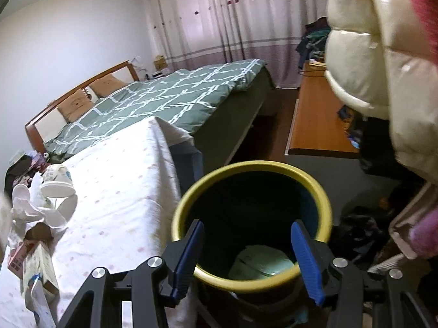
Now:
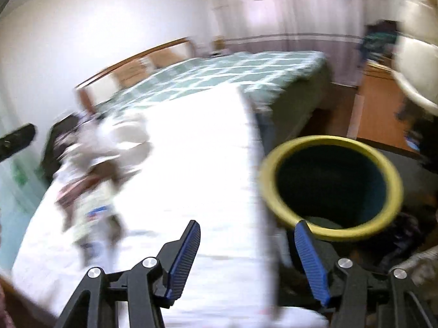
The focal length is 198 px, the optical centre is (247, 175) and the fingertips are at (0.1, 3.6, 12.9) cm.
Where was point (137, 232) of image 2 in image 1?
[67, 295]
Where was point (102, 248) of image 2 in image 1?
[44, 312]
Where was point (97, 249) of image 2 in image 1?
[41, 313]
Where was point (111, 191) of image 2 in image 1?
[45, 255]
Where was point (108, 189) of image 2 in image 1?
[43, 252]
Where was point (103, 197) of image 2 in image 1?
[38, 262]
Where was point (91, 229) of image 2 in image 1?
[33, 296]
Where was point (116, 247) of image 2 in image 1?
[55, 309]
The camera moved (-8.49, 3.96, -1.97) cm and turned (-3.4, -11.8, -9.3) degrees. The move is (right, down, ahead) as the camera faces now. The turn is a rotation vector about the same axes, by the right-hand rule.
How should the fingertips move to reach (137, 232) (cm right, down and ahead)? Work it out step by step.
In image 1: (67, 295)
Lens distortion: too large to triangulate
Estimated depth: about 21.5 cm
Right of the camera: about -13.7 cm
Down from the camera: about 7.2 cm
From the fingertips = (right, down, depth) - fingertips = (-13.7, 7.2, 21.5) - (0.1, 3.6, 12.9) = (-13.8, 3.6, 8.6) cm
If I closed now, would that point be between the fingertips? no
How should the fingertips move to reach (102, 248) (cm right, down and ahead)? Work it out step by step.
In image 1: (44, 312)
Lens distortion: too large to triangulate
Estimated depth: about 17.8 cm
Right of the camera: about -17.4 cm
Down from the camera: about 8.8 cm
From the fingertips = (right, down, depth) - fingertips = (-17.4, 8.8, 17.8) - (0.1, 3.6, 12.9) = (-17.5, 5.2, 4.9) cm
If I closed now, would that point be between the fingertips? no
